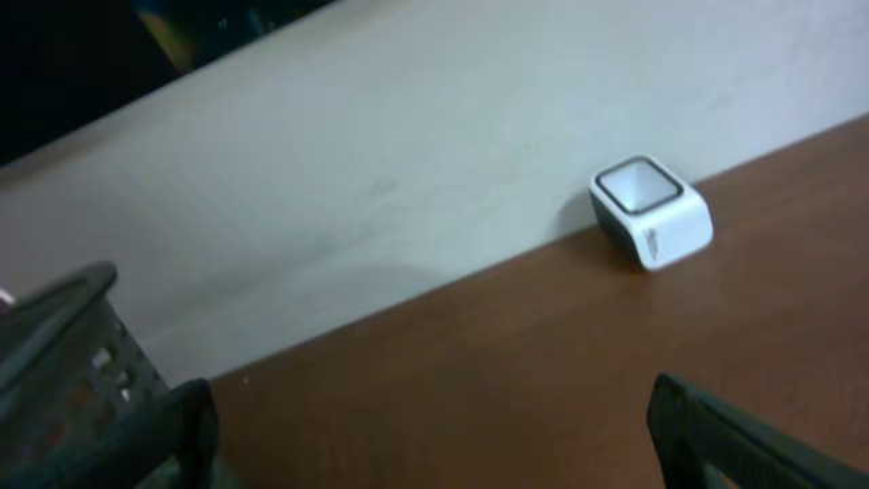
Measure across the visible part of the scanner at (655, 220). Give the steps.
True span ≈ 14.0 cm
Edges: (626, 160), (676, 261)
Span in pixels = √((676 − 626)² + (261 − 160)²) = 113 px
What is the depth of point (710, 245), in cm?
50.3
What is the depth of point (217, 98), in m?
0.53
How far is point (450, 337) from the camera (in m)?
0.55
